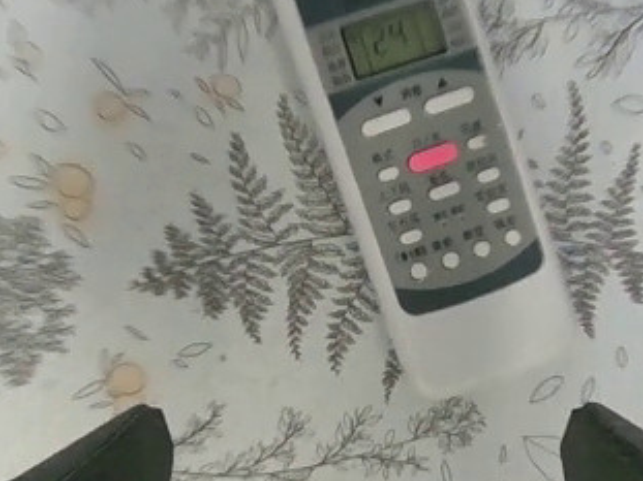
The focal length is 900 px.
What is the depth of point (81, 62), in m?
0.256
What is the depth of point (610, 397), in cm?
28.5
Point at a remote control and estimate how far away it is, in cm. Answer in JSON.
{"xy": [395, 69], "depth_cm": 25.1}
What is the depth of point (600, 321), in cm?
28.2
